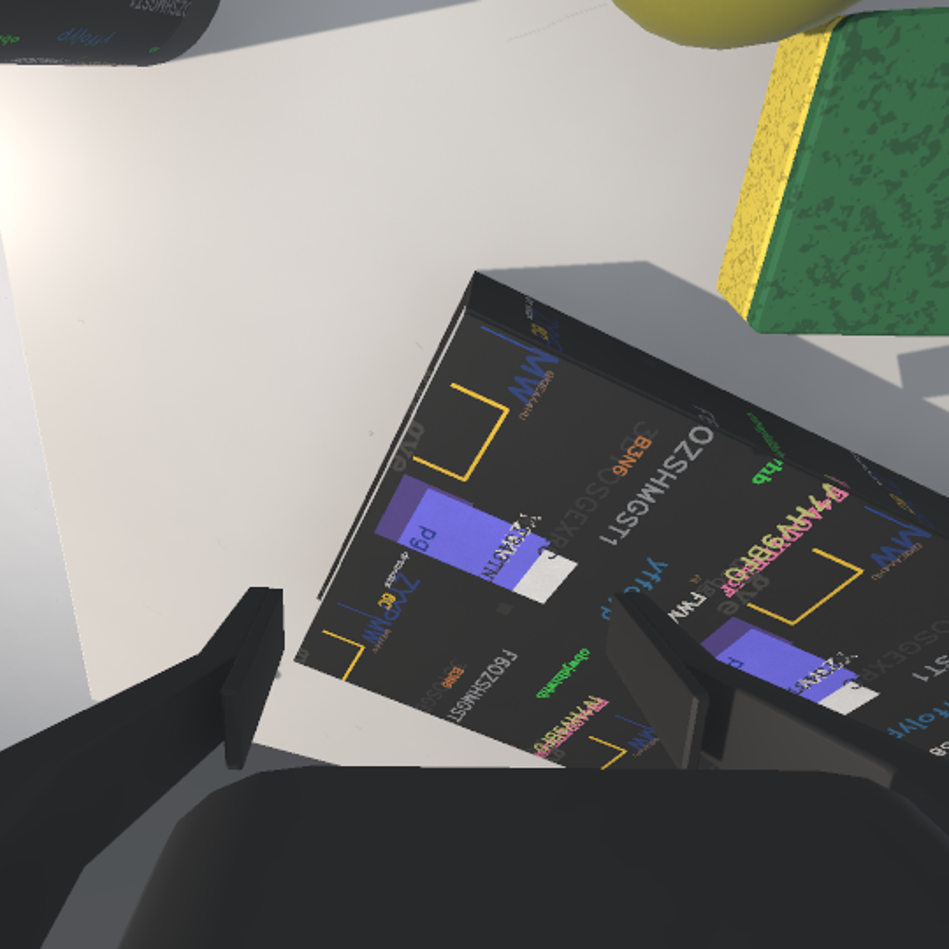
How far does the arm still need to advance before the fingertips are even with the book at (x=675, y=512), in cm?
5.9 centimetres forward.
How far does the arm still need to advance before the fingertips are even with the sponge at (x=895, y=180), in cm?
2.8 centimetres forward.
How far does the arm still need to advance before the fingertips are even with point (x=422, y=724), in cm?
16.3 centimetres forward.
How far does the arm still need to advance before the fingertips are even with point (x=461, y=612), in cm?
8.5 centimetres forward.
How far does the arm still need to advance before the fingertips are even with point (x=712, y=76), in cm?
5.7 centimetres forward.
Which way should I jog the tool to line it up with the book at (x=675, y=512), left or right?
Right, judging by the image.
